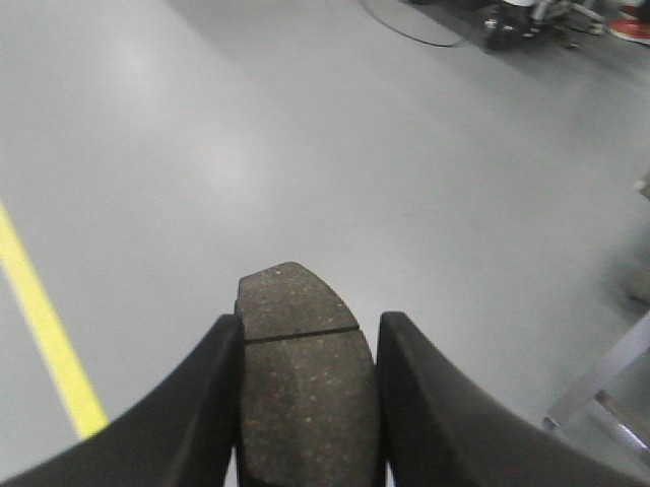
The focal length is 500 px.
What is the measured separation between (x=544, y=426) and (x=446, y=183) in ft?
2.600

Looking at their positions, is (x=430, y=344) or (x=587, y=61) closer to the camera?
(x=430, y=344)

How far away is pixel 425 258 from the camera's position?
1431mm

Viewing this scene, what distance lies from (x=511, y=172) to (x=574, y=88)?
27.23 inches

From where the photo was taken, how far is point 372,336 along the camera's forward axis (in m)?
1.235

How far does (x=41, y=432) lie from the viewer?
1036 millimetres

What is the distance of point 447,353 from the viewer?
48.45 inches

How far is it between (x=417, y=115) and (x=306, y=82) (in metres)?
0.465

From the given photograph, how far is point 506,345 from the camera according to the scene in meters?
1.262

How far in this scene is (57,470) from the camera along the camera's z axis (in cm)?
6.6

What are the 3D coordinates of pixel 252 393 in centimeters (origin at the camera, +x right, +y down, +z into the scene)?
(-1.3, 3.7, 10.7)

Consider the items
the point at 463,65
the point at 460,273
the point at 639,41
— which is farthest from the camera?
the point at 639,41

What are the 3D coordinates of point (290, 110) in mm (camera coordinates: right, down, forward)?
(-86, -418, 1873)

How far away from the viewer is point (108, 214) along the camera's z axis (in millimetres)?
1456

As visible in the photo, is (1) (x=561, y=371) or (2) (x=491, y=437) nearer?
(2) (x=491, y=437)

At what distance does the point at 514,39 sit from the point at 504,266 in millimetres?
1371

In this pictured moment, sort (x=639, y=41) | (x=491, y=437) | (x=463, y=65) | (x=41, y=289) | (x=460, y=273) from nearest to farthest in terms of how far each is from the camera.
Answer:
(x=491, y=437) → (x=41, y=289) → (x=460, y=273) → (x=463, y=65) → (x=639, y=41)

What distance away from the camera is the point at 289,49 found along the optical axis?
217.2cm

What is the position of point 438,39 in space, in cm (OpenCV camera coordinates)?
(57.4, -84.3, 231.5)

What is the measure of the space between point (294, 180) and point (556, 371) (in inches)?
35.88

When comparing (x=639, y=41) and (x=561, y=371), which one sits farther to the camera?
(x=639, y=41)

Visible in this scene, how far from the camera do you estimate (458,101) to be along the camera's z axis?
1976 millimetres

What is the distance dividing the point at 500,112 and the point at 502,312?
93.8cm
